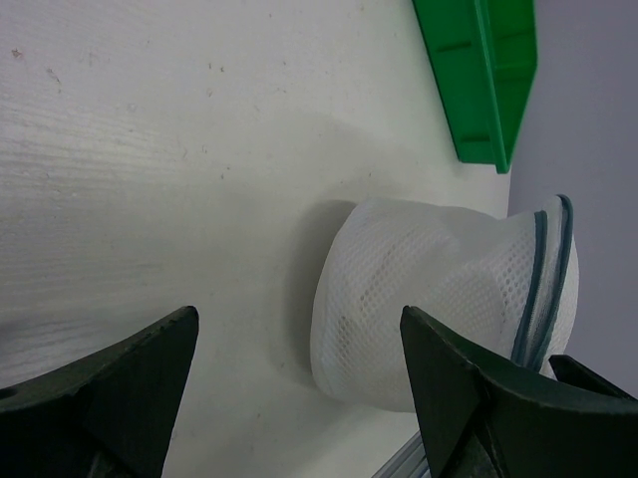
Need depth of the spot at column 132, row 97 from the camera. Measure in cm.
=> 17.5 centimeters
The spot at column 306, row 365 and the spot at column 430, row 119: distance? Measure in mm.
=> 305 millimeters
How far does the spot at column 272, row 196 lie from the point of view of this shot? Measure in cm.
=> 25.3 centimeters
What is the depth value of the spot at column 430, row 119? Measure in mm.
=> 441 millimeters
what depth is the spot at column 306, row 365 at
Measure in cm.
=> 29.8 centimeters
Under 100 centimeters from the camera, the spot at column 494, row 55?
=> yes
